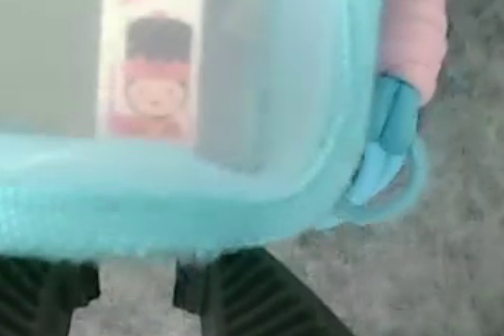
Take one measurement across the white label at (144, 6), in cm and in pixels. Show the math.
Actual span: about 2.4 cm
Opposite edges: (103, 4), (201, 9)
Apparent span = sqrt((201 - 103)^2 + (9 - 4)^2) = 98 px
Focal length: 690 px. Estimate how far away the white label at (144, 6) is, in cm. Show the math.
Distance from the camera = focal length * actual span / apparent span = 690 * 2.4 / 98 = 16.9 cm
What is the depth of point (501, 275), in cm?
20.9
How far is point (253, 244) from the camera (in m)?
0.116
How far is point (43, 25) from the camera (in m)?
0.171
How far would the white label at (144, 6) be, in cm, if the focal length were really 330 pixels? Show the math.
Distance from the camera = focal length * actual span / apparent span = 330 * 2.4 / 98 = 8.1 cm
